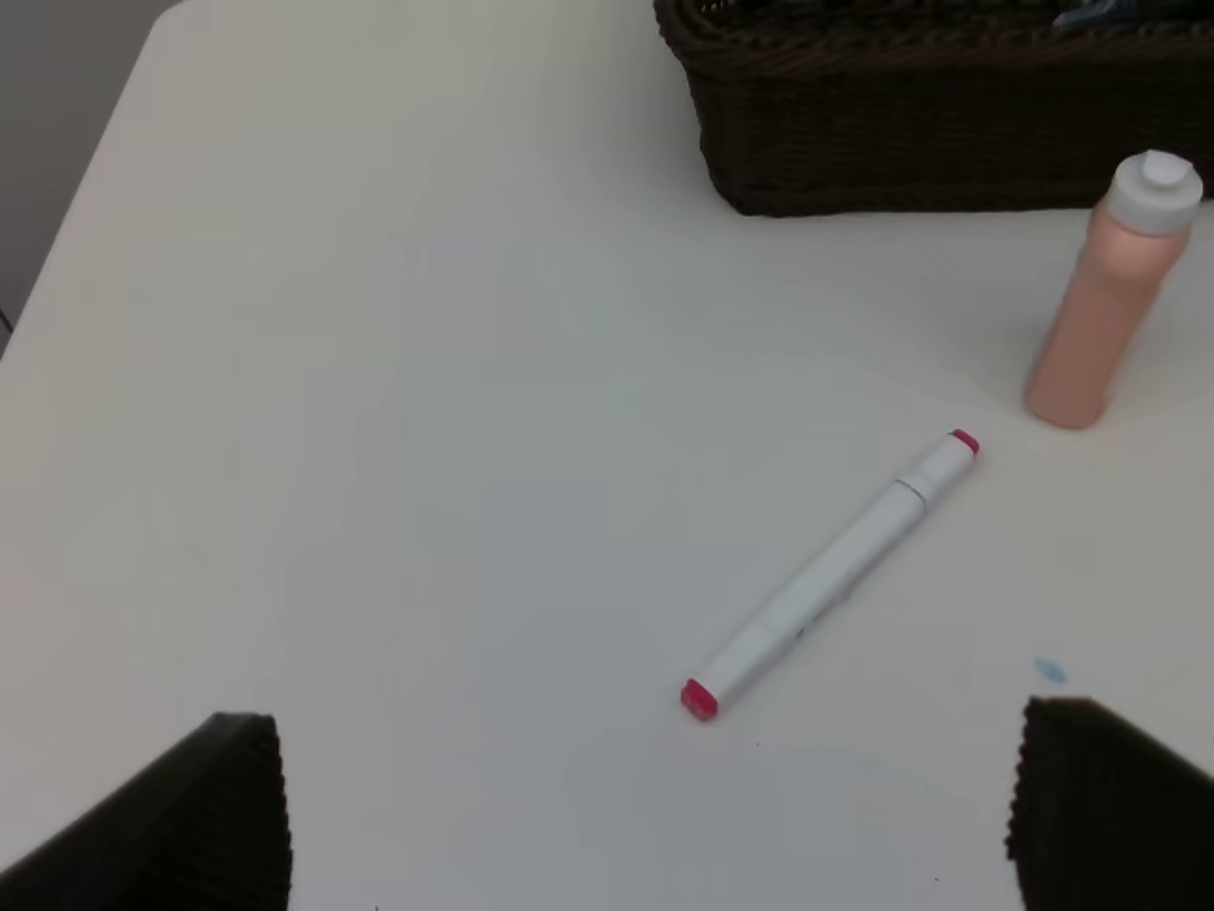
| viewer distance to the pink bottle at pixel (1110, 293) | 37.3 cm |
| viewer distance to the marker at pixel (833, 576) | 38.4 cm |
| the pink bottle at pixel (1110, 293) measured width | 2.7 cm |
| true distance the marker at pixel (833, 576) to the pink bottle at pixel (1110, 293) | 12.7 cm |
